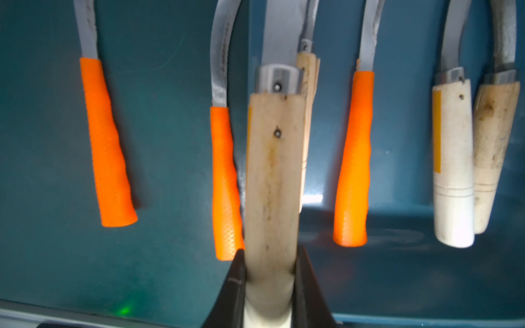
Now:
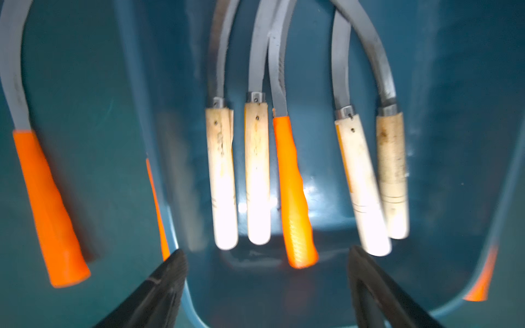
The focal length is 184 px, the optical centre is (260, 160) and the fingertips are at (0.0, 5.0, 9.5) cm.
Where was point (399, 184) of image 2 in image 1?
[493, 169]
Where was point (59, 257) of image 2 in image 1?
[111, 197]
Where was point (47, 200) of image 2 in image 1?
[106, 135]
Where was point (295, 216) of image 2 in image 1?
[357, 189]
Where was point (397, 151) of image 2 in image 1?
[503, 129]
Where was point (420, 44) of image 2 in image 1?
out of view
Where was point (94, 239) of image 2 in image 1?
[144, 185]
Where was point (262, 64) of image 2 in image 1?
[358, 4]
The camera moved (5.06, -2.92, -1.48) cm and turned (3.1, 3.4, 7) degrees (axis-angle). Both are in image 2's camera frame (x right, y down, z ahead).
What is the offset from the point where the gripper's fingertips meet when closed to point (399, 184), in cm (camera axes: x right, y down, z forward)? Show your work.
In image 1: (493, 169)
Lens distortion: small
Without the rotation = (493, 169) rotated by (-3.1, -3.4, -7) degrees = (467, 152)
Parallax in x = 467 - 399 = 68 px
Pixels from centre = 467 - 260 = 207 px
Depth = (focal length * move right - pixels from centre * move ahead) / parallax = (184 * 5.06 - 207 * (-1.48)) / 68 = (931.04 - (-306.36)) / 68 = 1237.4 / 68 = 18.2 cm
Right of the camera ≈ 13.7 cm
Down from the camera ≈ 2.2 cm
Offset = (right, down, depth) - fingertips = (13.7, 2.2, 18.2) - (0.0, 5.0, 9.5) = (13.7, -2.8, 8.7) cm
Between the fingers? no
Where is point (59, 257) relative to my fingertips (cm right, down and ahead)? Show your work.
In image 1: (111, 197)
Lens distortion: small
Without the rotation = (111, 197) rotated by (-3.1, -3.4, -7) degrees = (96, 230)
Parallax in x = 96 - 59 = 37 px
Pixels from centre = 96 - 260 = -164 px
Depth = (focal length * move right - pixels from centre * move ahead) / parallax = (184 * 5.06 - (-164) * (-1.48)) / 37 = (931.04 - 242.72) / 37 = 688.32 / 37 = 18.6 cm
Right of the camera ≈ -20.4 cm
Down from the camera ≈ 9.3 cm
Offset = (right, down, depth) - fingertips = (-20.4, 9.3, 18.6) - (0.0, 5.0, 9.5) = (-20.4, 4.3, 9.1) cm
Between the fingers? no
